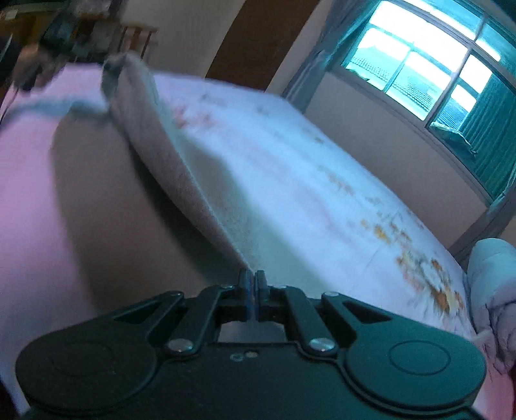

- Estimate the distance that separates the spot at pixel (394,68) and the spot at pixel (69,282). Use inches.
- I'd say 81.6 in.
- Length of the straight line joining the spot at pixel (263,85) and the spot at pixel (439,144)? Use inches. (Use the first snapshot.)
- I get 58.7 in.
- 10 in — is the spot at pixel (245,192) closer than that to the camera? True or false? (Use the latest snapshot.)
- False
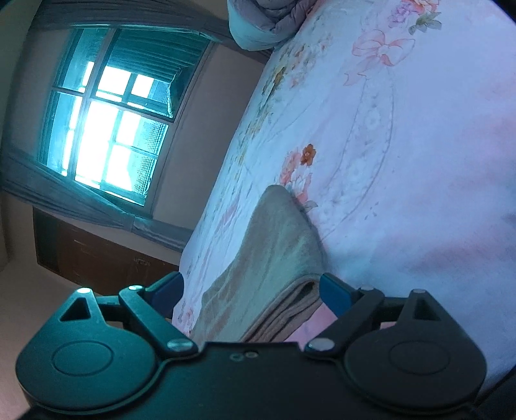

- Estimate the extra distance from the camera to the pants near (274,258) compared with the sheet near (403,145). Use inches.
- Roughly 3.1 in.
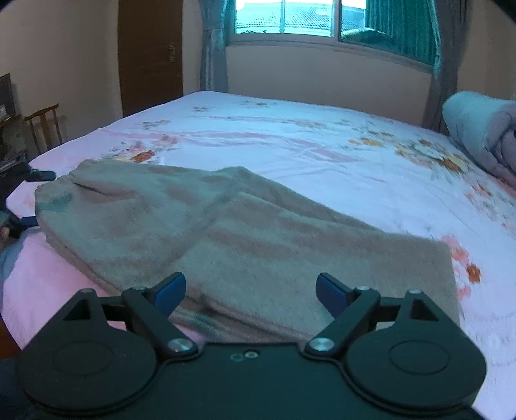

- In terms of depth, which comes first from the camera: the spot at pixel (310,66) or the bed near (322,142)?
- The closer one is the bed near (322,142).
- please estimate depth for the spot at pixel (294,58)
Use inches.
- Looks like 54.9 in.
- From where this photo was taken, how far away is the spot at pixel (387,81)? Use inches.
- Estimated at 49.8 in.
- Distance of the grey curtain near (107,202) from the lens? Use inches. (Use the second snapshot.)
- Roughly 71.2 in from the viewpoint.
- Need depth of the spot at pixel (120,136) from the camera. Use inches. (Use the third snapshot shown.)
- The camera is 24.8 in from the spot at pixel (120,136).
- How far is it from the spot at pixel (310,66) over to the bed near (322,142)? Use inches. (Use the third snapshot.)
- approx 48.2 in
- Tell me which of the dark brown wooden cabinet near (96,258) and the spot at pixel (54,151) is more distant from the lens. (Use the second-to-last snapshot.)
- Looks like the dark brown wooden cabinet near (96,258).
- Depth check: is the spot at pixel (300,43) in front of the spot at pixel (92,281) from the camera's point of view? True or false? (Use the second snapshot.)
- True
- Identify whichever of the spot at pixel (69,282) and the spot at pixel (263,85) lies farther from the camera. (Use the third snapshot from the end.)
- The spot at pixel (263,85) is the more distant one.
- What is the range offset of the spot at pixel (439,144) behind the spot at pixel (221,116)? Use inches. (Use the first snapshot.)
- by 19.4 in
